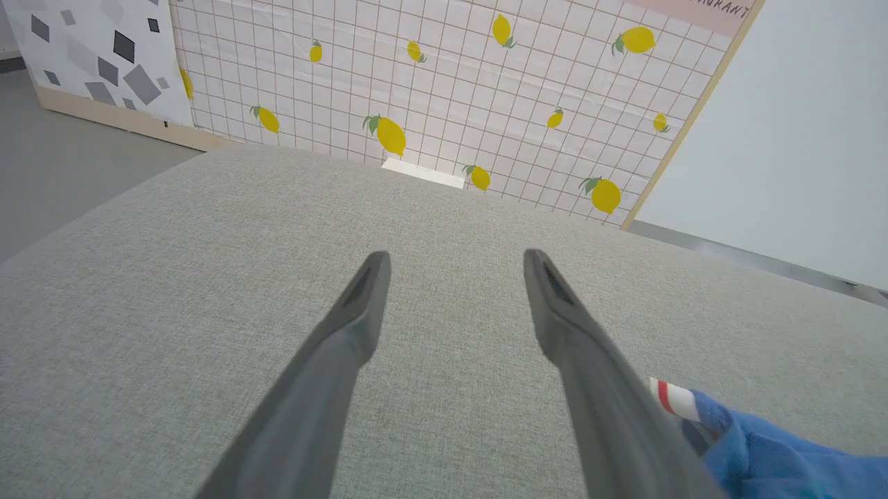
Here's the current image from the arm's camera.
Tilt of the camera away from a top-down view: 53°
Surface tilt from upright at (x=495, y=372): 90°
